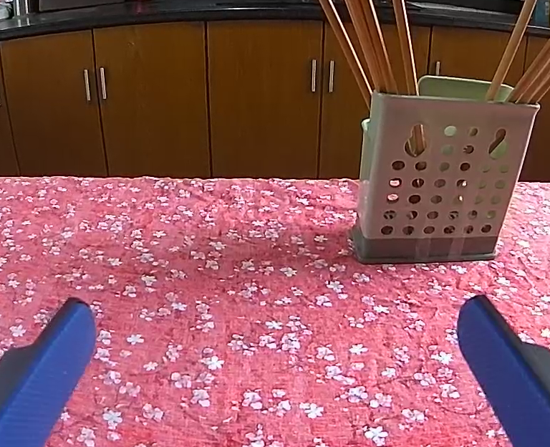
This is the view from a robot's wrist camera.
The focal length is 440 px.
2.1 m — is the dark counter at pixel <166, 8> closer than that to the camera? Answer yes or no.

Yes

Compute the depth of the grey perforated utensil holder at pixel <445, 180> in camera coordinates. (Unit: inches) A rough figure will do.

About 13 in

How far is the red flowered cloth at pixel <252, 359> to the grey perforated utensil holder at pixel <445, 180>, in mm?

About 193 mm

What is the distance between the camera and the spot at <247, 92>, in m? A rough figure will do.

About 1.40 m

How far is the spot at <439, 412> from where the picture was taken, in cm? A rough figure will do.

About 23 cm

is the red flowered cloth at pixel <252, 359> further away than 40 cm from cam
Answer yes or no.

No

